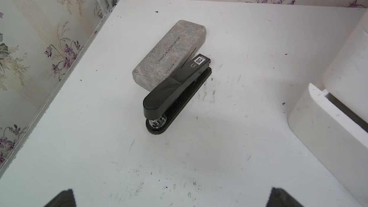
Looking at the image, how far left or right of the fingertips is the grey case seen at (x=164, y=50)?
left by 13mm
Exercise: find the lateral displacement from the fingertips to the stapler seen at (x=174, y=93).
right by 4mm
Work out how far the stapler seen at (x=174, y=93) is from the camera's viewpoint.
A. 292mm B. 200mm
A
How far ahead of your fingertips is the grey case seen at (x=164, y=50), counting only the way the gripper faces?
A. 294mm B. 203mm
A
